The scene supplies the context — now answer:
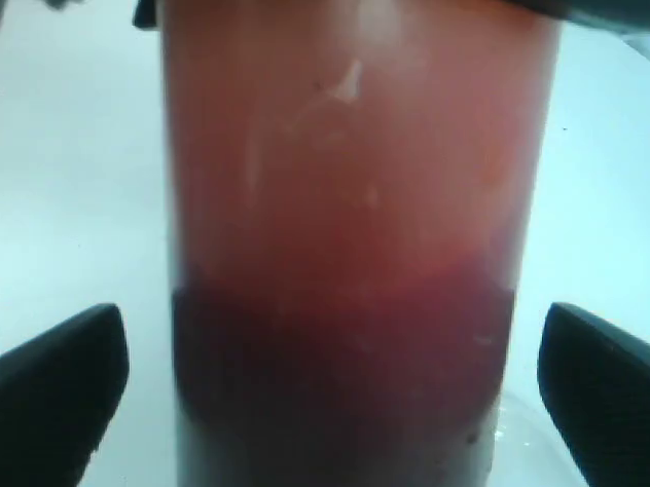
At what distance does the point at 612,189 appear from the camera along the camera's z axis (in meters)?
0.354

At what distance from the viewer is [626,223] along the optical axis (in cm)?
33.3

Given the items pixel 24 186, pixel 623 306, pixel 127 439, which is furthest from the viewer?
pixel 24 186

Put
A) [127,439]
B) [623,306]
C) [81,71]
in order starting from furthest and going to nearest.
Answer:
[81,71] → [623,306] → [127,439]

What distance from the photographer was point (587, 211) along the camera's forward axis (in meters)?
0.342

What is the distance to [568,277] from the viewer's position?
0.305 m

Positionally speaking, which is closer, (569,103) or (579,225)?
(579,225)

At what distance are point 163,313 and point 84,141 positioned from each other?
208 millimetres

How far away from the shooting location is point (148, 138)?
42.2 centimetres

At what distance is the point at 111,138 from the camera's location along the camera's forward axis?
0.426 meters

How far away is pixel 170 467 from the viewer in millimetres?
65

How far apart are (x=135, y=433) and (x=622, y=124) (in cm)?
44.3

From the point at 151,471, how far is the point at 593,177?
1.245 ft

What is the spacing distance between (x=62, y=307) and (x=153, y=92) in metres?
0.243

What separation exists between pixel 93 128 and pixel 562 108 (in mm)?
398

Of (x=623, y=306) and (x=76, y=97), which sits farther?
(x=76, y=97)

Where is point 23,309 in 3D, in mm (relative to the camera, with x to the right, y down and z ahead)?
(-179, 39, 305)

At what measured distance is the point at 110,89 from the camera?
1.572 feet

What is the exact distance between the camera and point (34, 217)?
0.361 meters

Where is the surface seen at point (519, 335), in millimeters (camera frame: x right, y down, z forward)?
(106, 50, 280)

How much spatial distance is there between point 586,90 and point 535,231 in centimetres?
18.7

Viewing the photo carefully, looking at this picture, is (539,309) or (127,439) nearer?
(127,439)

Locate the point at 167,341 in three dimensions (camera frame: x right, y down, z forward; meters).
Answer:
(-0.088, 0.055, 0.286)
